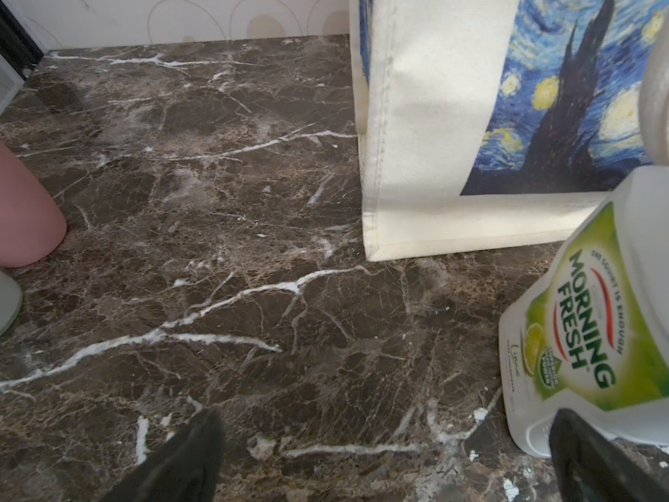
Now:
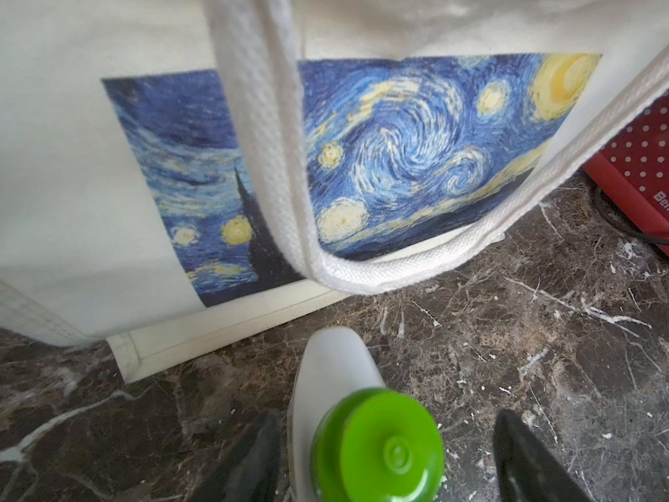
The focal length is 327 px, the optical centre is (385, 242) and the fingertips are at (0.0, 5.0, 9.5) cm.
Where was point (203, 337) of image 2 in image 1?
[426, 242]
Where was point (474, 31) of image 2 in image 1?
out of view
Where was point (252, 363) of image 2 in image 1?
[464, 275]
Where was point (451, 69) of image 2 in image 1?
out of view
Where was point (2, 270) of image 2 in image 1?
[398, 77]
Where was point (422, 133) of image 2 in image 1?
out of view
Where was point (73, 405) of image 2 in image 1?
[330, 266]
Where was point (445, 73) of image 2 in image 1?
out of view
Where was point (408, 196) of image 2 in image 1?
out of view
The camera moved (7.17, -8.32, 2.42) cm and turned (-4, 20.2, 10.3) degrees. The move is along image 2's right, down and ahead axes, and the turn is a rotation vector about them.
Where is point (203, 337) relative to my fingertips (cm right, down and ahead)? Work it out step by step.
Same point in image 1: (426, 242)
Lens distortion: small
Corrected for the turn = (426, 242) rotated by (4, -20.2, -10.3) degrees = (307, 222)
Shift in y = 222 - 337 = -115 px
Pixels from centre = 222 - 242 = -20 px
Depth = (focal length × move down - pixels from centre × move ahead) / shift = (327 × (-8.32) - (-20) × 2.42) / (-115) = (-2720.64 - (-48.4)) / (-115) = -2672.24 / (-115) = 23.2 cm
Right of the camera ≈ -12.9 cm
Down from the camera ≈ 6.3 cm
Offset = (right, down, depth) - fingertips = (-12.9, 6.3, 23.2) - (0.0, 5.0, 9.5) = (-12.9, 1.3, 13.7) cm
Between the fingers? no
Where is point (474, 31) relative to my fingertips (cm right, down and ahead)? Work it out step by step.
Same point in image 1: out of view, so can't triangulate
Depth ≈ 13.6 cm
Right of the camera ≈ 3.7 cm
Down from the camera ≈ -8.2 cm
Offset = (right, down, depth) - fingertips = (3.7, -8.2, 13.6) - (0.0, 5.0, 9.5) = (3.7, -13.2, 4.1) cm
Between the fingers? no
